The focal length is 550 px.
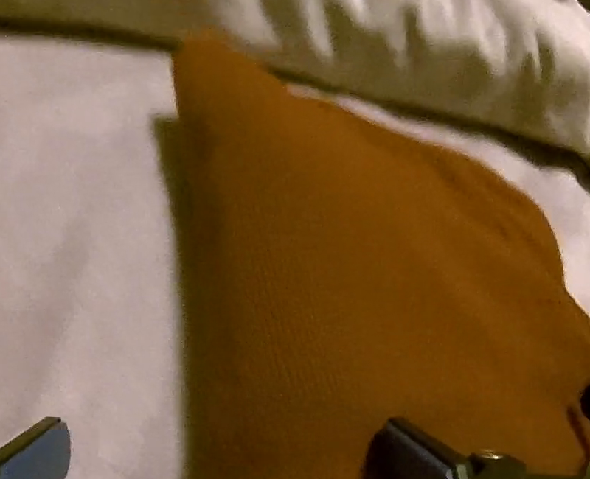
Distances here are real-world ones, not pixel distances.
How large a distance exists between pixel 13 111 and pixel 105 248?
0.115 meters

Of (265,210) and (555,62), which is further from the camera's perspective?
(555,62)

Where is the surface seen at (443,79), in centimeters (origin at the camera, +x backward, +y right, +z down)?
(-43.6, 12.6, -13.3)

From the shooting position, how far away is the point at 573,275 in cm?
38.7

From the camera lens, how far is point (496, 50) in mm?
424

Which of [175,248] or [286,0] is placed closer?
[175,248]

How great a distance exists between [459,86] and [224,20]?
0.204m

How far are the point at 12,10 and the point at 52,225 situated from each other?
0.199m

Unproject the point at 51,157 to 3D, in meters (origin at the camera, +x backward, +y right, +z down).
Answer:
(-0.269, -0.127, -0.046)

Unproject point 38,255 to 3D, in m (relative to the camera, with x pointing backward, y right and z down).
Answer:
(-0.227, -0.114, 0.006)

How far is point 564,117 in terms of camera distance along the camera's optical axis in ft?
1.525

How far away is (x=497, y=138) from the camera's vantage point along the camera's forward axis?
49.0 centimetres

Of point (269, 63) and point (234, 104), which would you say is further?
point (269, 63)

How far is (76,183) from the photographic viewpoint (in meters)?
0.264

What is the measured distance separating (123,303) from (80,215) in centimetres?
5.5

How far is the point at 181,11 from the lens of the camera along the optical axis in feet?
1.170

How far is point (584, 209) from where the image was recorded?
47.4cm

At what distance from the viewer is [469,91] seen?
1.466 feet

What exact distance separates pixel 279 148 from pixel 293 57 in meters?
0.200

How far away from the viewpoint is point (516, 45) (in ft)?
1.395

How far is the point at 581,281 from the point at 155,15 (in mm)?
370

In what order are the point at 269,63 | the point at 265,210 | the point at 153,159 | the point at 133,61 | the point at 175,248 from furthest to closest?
the point at 269,63 → the point at 133,61 → the point at 153,159 → the point at 175,248 → the point at 265,210

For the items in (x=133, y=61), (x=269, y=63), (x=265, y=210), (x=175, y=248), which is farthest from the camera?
(x=269, y=63)
